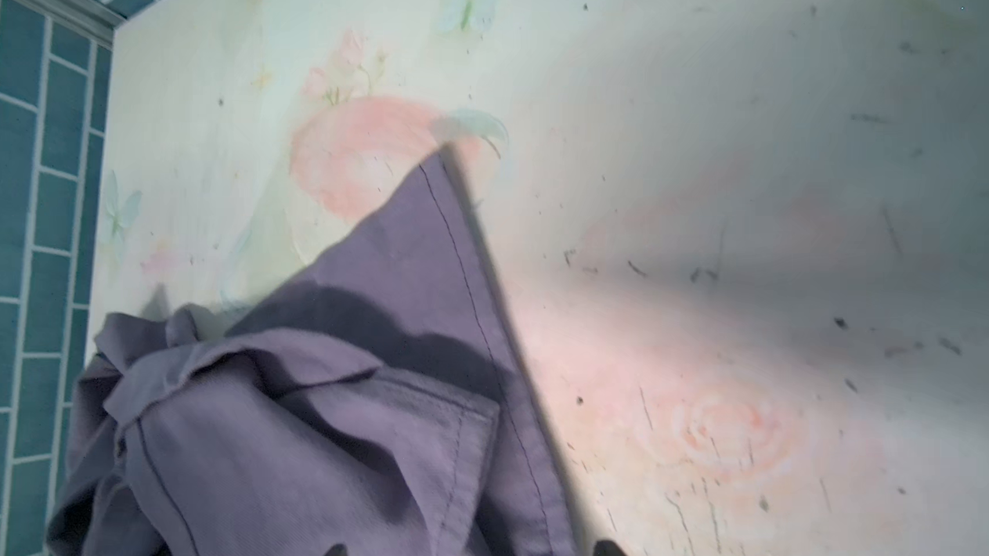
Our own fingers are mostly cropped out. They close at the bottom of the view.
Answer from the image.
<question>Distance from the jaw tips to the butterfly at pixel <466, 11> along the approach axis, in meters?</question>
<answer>Around 0.21 m forward.</answer>
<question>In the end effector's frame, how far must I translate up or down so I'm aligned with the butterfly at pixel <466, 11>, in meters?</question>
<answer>Go 0.14 m up.</answer>
